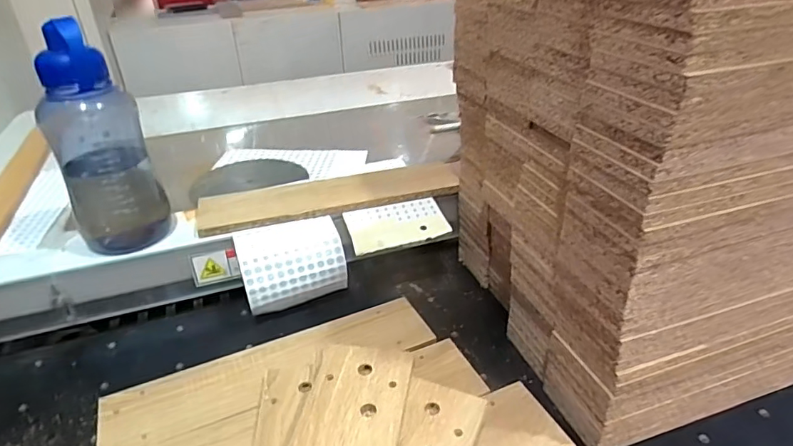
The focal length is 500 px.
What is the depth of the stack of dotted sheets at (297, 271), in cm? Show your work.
Edges: (241, 276), (344, 250)
Real size ≈ 14.4 cm
Apparent size = sqrt((344 - 241)^2 + (276 - 250)^2) = 106 px
Distance from the camera = focal length * real size / apparent size = 500 * 14.4 / 106 = 67.9 cm
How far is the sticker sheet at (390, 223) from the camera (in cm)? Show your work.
Edges: (349, 234), (442, 213)
Real size ≈ 13.4 cm
Apparent size = sqrt((442 - 349)^2 + (234 - 213)^2) = 95 px
Distance from the camera = focal length * real size / apparent size = 500 * 13.4 / 95 = 70.5 cm
